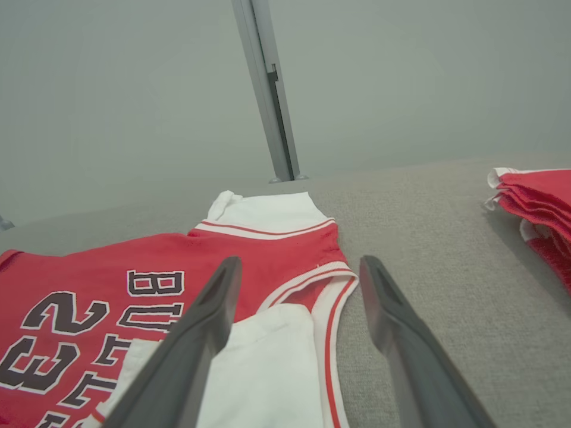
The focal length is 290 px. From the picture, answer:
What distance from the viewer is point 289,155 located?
2.557 ft

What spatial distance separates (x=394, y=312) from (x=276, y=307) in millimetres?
139

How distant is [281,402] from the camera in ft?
0.506

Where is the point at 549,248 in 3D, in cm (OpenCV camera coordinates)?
(20.3, 2.6, 21.3)

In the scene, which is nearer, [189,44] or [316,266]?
[316,266]

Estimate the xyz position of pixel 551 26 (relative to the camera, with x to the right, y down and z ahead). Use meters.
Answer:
(0.516, -0.366, 0.555)

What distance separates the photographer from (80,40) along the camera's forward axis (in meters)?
0.693

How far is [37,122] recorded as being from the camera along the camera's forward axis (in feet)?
2.642

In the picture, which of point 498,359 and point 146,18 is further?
point 146,18

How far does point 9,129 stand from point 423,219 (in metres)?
1.074

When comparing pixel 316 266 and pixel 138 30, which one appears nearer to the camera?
pixel 316 266

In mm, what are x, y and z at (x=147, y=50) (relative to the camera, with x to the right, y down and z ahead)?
(-310, -366, 689)

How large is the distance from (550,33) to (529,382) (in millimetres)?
722

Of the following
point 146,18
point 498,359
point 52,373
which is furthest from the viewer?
point 146,18

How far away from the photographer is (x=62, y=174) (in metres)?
0.881

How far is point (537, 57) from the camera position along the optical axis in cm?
58.4

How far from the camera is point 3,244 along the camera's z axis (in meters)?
0.487

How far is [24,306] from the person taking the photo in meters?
0.275

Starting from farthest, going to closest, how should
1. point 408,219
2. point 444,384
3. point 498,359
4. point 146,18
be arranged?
point 146,18 → point 408,219 → point 498,359 → point 444,384

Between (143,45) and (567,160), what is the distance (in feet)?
2.658

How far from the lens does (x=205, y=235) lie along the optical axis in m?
0.308

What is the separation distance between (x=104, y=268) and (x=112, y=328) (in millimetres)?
84

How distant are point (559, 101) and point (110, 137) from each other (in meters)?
1.076
